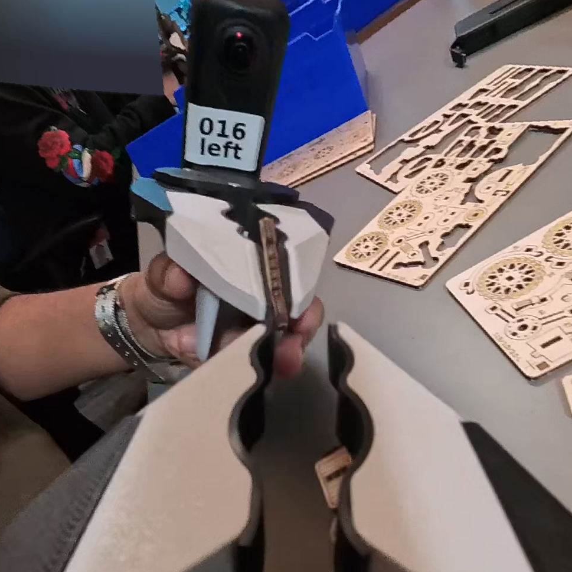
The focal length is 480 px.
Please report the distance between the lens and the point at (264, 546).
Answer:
about 0.194 meters
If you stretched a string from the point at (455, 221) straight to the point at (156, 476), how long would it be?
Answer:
about 0.286 meters
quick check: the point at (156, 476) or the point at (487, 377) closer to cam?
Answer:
the point at (156, 476)
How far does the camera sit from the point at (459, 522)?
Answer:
about 0.067 meters
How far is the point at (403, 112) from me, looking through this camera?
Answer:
about 0.519 meters
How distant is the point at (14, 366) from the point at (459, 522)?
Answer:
about 0.422 meters
